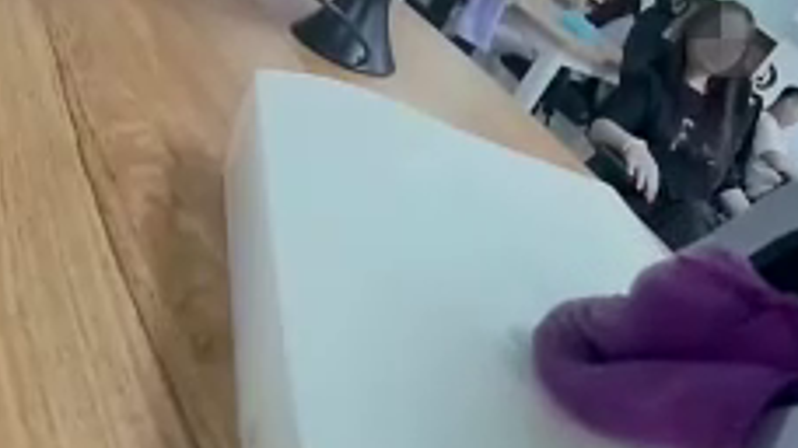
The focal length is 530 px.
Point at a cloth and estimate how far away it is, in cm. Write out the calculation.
Location: (680, 365)
Opposite edges: (596, 429), (758, 274)
Apparent size = √((758 - 596)² + (429 - 274)²) = 224 px
Real size ≈ 6.7 cm
Depth = focal length × real size / apparent size = 530 × 6.7 / 224 = 15.9 cm
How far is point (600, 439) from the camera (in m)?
0.162
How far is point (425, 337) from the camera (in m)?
0.155
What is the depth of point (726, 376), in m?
0.138
